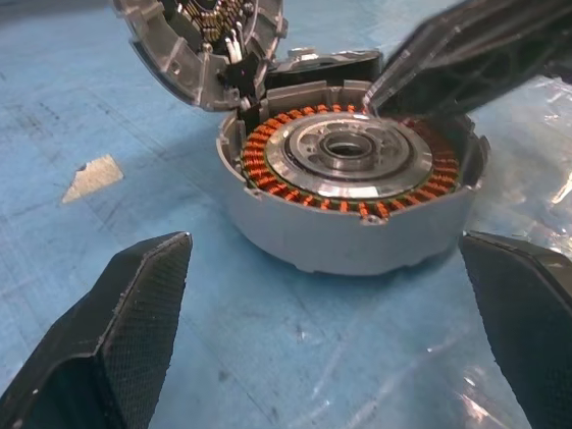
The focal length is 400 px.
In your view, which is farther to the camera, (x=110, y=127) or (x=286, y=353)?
(x=110, y=127)

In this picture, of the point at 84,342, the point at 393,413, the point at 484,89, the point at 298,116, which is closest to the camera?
the point at 84,342

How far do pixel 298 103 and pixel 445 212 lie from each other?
0.286 feet

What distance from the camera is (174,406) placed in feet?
0.334

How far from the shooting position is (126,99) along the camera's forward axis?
0.240 metres

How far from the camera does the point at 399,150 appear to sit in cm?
14.3

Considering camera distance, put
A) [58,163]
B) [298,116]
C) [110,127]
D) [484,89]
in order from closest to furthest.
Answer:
[484,89], [298,116], [58,163], [110,127]

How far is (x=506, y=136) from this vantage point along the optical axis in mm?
213

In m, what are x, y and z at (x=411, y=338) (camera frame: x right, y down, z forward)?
(0.037, 0.037, 0.117)

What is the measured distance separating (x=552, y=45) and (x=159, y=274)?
4.90 inches

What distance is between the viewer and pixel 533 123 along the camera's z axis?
221 millimetres

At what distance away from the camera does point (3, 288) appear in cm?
13.1

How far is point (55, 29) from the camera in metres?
0.349

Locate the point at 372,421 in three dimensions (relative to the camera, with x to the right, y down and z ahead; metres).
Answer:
(0.022, 0.052, 0.099)

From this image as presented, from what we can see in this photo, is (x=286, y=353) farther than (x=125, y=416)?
Yes

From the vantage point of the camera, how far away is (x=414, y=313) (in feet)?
0.407

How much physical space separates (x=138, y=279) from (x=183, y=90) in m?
0.078

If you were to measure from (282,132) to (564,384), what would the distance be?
0.116 metres

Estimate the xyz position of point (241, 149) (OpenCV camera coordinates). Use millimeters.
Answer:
(-18, -26, 161)

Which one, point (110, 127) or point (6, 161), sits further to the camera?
point (110, 127)

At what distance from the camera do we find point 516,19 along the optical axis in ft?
0.370

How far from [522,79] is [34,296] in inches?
6.61

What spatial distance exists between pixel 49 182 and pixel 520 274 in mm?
182
